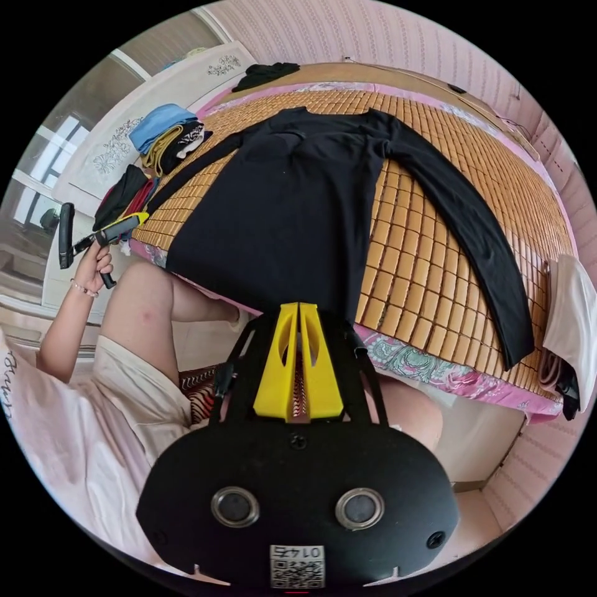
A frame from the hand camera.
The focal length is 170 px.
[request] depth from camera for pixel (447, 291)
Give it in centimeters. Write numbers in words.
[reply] eighteen centimetres
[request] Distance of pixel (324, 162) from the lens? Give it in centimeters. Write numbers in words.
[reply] twenty-five centimetres
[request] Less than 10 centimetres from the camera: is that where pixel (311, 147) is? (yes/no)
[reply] no
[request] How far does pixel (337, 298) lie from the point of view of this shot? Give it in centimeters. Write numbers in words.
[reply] twenty-three centimetres
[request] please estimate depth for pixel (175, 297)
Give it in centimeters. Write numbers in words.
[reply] forty-one centimetres
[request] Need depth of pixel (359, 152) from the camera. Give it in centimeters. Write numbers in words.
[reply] twenty-four centimetres
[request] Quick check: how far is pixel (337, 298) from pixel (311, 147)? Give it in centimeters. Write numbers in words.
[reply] thirty centimetres
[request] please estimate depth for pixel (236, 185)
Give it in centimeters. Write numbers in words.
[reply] thirty centimetres
